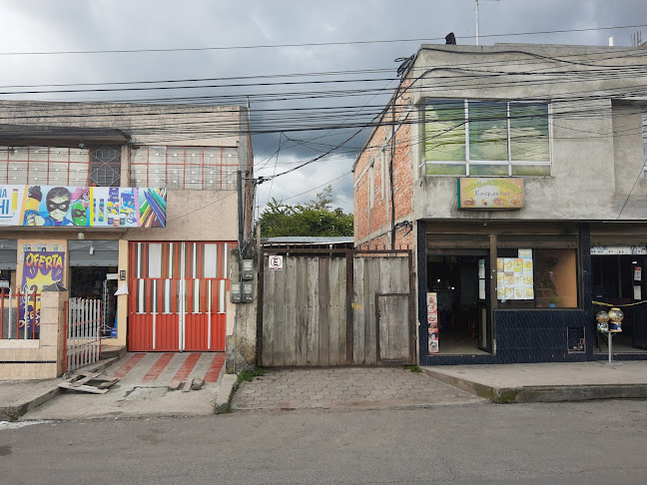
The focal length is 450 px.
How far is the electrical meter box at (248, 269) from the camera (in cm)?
818.8
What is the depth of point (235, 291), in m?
8.156
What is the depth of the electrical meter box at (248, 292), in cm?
817.2
